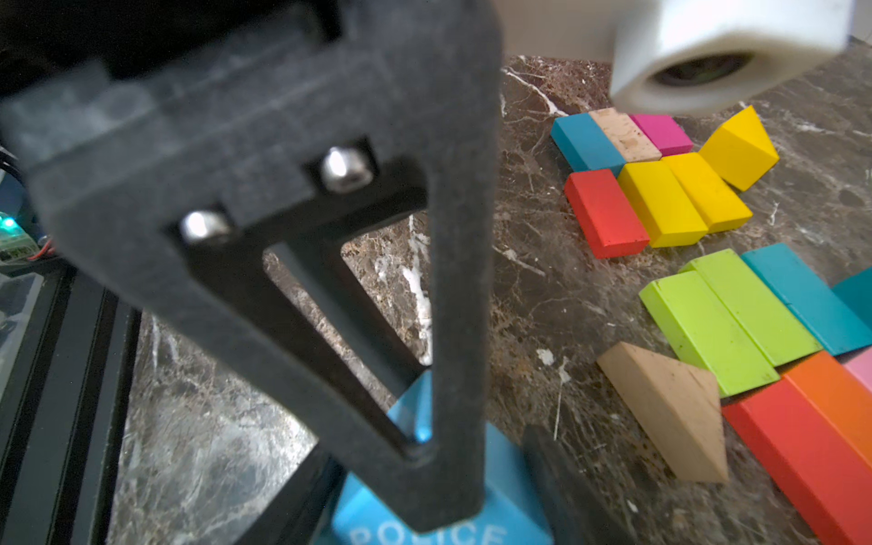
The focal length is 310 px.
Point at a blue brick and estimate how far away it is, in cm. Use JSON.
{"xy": [586, 146], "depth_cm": 23.4}
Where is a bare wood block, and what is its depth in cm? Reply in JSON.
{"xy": [667, 390], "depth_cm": 13.1}
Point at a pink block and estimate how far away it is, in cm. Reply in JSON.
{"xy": [661, 129], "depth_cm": 24.2}
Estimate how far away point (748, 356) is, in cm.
15.1
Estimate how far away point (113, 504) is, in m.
0.140
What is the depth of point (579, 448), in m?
0.146
